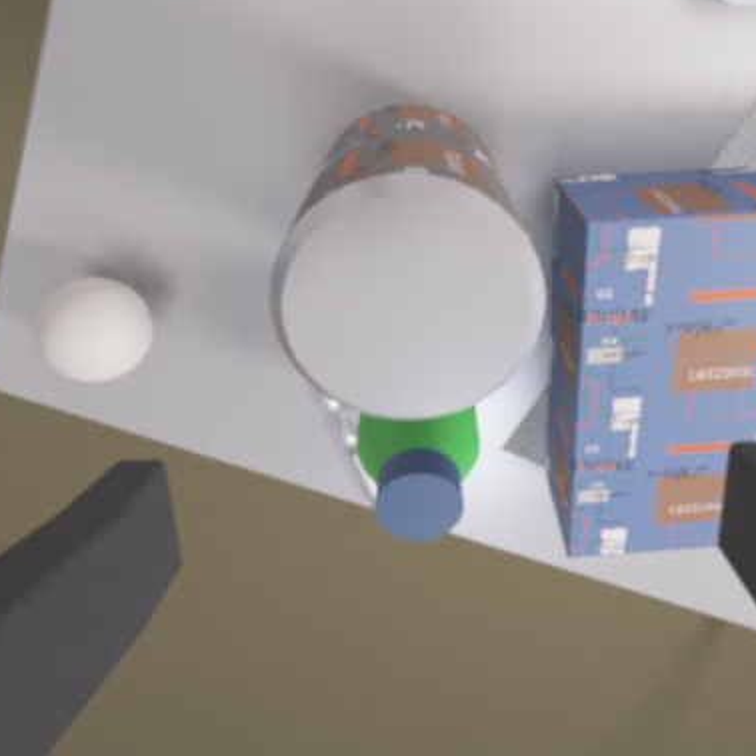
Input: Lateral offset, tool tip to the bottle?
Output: 9 millimeters left
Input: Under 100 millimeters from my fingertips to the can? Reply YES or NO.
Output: YES
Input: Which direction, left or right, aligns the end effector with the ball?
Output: Left
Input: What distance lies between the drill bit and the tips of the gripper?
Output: 207 millimeters
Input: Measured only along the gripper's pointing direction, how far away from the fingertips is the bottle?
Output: 80 millimeters
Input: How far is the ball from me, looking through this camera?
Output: 242 millimeters
